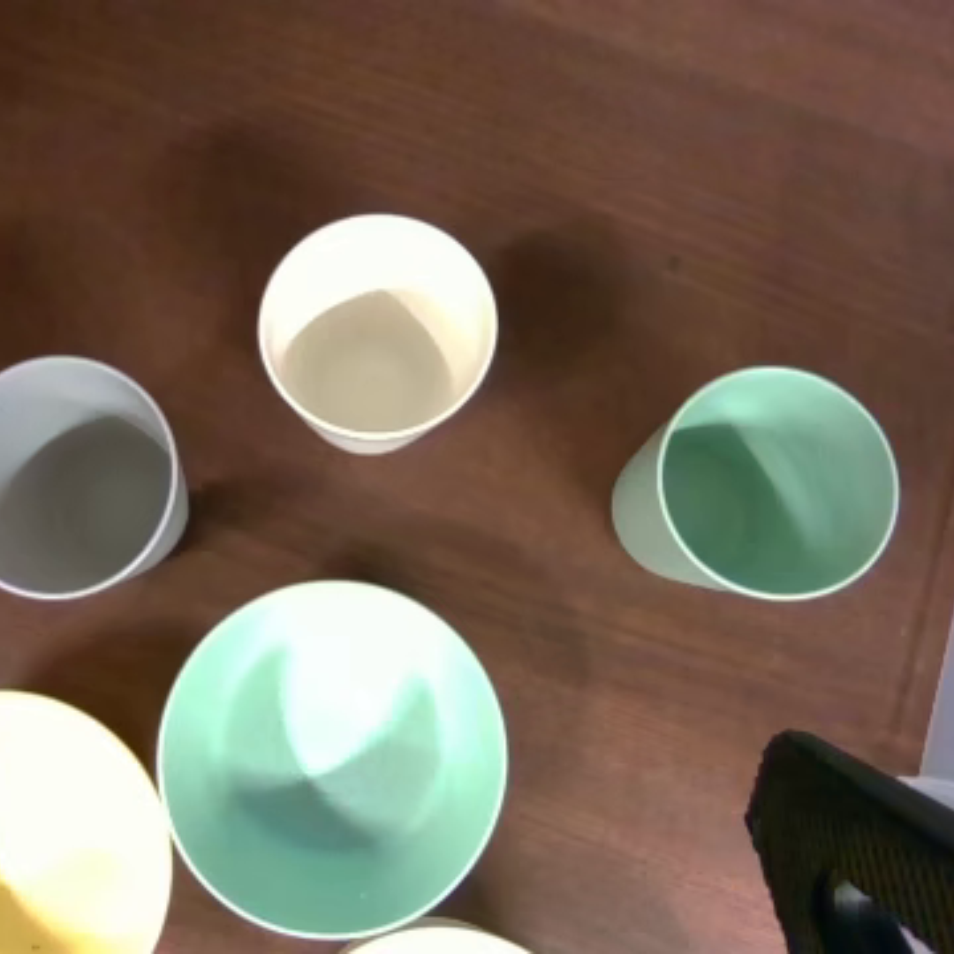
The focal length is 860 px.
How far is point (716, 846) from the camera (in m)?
0.336
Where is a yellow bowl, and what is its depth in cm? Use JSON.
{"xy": [51, 878], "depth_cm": 33.1}
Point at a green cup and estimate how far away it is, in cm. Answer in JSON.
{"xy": [335, 745], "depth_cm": 34.0}
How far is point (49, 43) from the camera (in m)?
0.393
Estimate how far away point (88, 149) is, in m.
0.384
